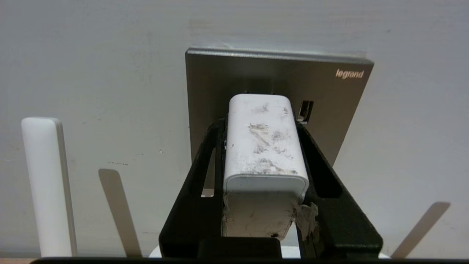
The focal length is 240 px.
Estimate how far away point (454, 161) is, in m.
0.161
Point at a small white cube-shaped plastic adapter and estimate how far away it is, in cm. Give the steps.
Position in the image: (266, 182)
Edge pixels: (225, 164), (305, 168)
Size in the image = √((305 − 225)² + (168 − 164)²) = 80 px
Physical size ≈ 2.9 cm
Depth = focal length × physical size / size in the image = 240 × 2.9 / 80 = 8.7 cm
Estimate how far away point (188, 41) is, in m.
0.117
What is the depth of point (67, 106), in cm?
13.9
